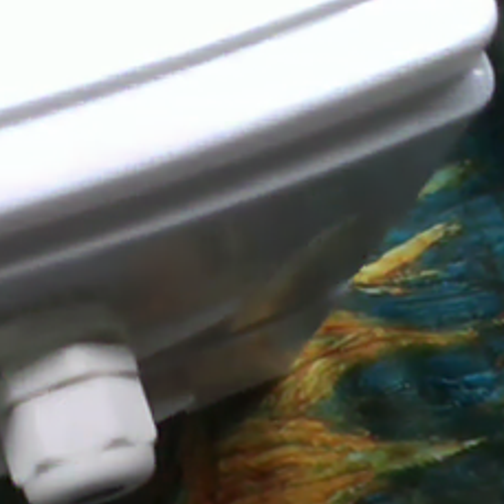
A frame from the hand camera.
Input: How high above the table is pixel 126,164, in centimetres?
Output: 19.5 cm
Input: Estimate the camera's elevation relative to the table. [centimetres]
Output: 33.8 cm
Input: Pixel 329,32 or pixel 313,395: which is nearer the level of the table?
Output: pixel 313,395
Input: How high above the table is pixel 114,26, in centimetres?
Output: 19.7 cm
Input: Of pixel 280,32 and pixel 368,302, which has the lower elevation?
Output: pixel 368,302
